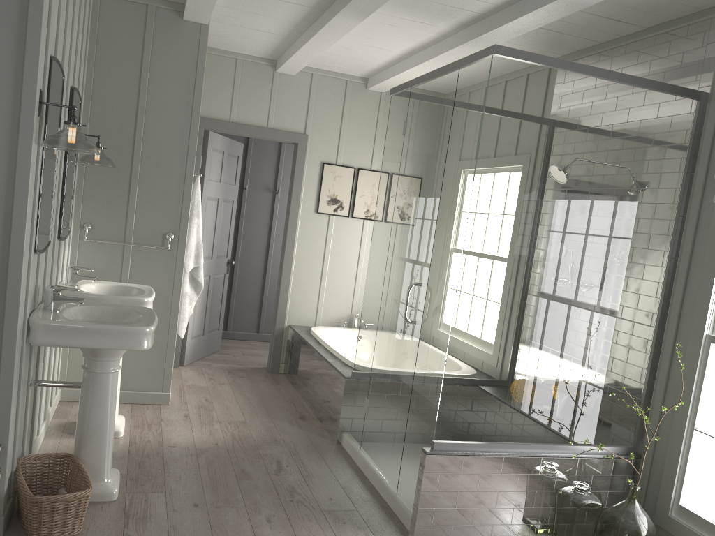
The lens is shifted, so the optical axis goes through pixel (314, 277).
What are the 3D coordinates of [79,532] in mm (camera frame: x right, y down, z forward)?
(-1026, 1113, 2691)

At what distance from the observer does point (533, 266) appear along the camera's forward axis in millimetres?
2987

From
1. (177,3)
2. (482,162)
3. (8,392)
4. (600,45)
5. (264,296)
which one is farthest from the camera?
(264,296)

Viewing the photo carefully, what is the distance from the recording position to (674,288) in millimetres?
3165

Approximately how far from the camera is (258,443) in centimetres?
397

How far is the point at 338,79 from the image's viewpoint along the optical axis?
18.2 feet

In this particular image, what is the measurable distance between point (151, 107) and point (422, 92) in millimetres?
1852

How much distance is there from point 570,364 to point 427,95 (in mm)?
1617

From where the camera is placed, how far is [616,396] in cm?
322

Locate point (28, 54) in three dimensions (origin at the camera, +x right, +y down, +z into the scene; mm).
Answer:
(-1096, -857, 2372)

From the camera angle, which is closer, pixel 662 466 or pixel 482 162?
pixel 482 162

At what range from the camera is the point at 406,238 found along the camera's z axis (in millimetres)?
3507

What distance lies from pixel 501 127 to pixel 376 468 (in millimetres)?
2026

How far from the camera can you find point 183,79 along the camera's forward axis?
4215mm

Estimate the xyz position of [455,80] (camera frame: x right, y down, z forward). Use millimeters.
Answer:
(713, -994, 3110)

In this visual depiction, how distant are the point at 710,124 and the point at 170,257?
3301 mm

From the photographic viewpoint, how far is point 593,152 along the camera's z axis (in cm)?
299

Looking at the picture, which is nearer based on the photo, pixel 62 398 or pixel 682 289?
pixel 682 289

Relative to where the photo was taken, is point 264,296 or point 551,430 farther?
point 264,296

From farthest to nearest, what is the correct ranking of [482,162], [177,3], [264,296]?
[264,296] → [177,3] → [482,162]

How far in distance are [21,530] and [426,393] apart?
1.94m

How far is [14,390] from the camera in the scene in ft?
8.35

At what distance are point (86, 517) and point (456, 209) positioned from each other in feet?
7.38
